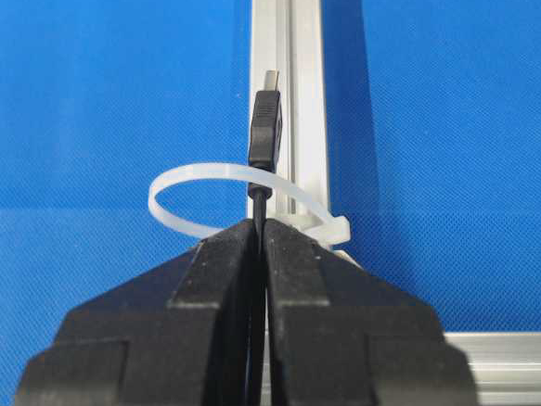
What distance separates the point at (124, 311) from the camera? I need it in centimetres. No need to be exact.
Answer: 8 cm.
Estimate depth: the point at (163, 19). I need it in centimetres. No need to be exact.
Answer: 30 cm.
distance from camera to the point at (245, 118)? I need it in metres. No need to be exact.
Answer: 0.26 m.
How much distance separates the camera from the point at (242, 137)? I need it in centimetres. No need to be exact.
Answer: 26 cm.
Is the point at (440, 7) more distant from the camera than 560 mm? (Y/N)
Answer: N.
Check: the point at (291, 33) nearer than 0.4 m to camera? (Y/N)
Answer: Y.
